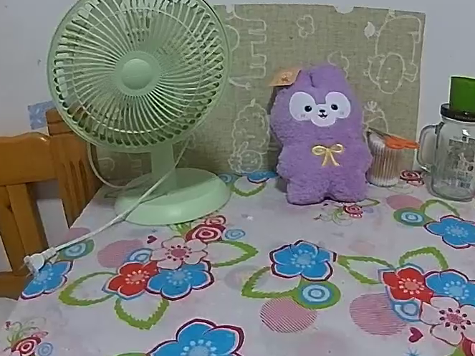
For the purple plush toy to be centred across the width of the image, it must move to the left.
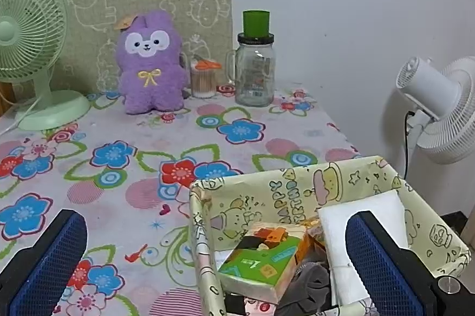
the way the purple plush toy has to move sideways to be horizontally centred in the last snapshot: right.
